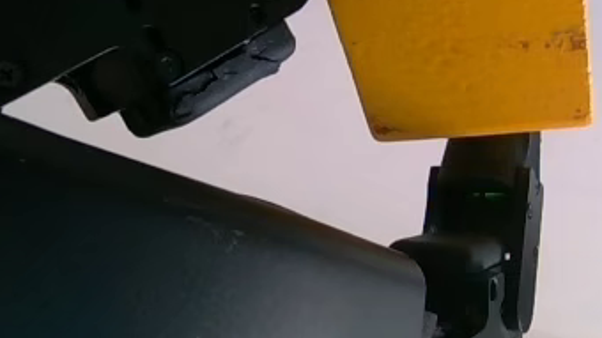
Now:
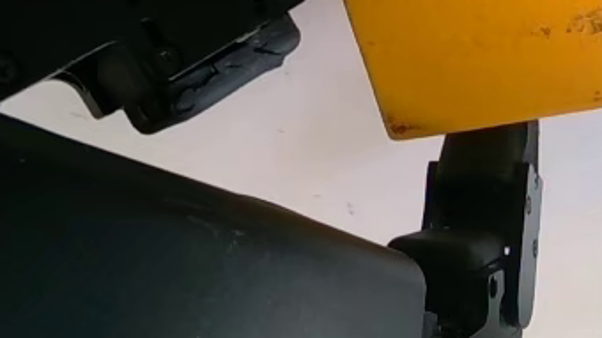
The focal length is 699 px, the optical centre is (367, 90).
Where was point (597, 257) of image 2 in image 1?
out of view
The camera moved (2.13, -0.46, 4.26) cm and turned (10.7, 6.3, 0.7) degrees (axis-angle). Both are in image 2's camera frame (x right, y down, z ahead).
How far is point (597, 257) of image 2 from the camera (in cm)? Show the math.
In image 1: out of view, so can't triangulate
Estimated depth ≈ 37.2 cm
